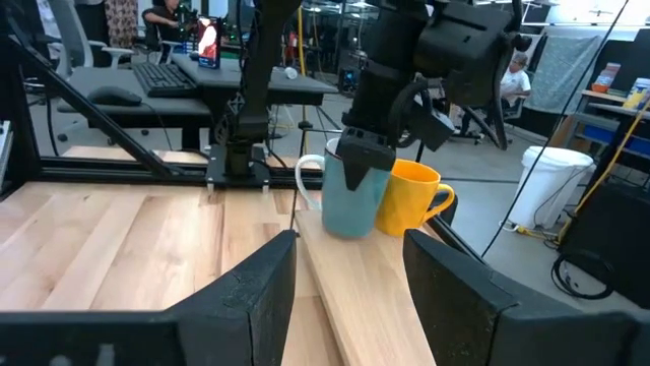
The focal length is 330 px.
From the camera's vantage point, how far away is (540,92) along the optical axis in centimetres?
486.0

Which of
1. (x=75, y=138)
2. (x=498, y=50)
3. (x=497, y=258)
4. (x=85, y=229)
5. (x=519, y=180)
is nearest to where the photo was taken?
(x=498, y=50)

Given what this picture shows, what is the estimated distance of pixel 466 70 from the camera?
268 mm

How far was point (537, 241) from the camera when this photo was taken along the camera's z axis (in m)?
2.314

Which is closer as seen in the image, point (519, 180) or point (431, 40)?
point (431, 40)

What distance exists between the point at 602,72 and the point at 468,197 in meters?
1.812

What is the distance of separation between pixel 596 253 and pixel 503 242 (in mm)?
496

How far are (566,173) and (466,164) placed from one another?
1440 mm

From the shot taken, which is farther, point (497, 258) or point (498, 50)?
point (497, 258)

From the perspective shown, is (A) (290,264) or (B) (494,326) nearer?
(B) (494,326)

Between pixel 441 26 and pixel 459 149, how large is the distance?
4145 mm

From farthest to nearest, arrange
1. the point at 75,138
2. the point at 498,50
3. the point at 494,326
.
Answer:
the point at 75,138
the point at 498,50
the point at 494,326

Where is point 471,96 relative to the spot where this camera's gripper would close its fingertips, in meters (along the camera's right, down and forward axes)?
(0.118, -0.095, 0.173)

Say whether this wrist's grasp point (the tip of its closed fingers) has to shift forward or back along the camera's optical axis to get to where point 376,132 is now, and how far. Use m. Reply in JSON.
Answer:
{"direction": "forward", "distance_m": 0.249}

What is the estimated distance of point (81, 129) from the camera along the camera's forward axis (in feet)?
8.090

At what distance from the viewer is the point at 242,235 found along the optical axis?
51.8 cm

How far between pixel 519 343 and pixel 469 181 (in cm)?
339.9

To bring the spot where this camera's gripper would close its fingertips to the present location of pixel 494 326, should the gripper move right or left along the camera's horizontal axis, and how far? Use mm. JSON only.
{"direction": "right", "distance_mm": 21}

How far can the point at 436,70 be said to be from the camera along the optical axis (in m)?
0.292

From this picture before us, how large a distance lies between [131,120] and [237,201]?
0.434 metres

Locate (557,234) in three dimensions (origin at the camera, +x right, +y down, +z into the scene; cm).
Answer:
(172.6, 36.4, 239.5)

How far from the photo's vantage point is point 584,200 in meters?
1.967

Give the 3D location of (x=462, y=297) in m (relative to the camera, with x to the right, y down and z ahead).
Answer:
(0.030, 0.024, 0.071)

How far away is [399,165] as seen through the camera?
1.698 feet

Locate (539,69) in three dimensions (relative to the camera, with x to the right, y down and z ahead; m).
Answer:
(3.232, -1.706, 4.838)

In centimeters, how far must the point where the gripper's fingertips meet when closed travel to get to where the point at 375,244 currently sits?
38.1

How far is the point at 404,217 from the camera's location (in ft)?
1.590
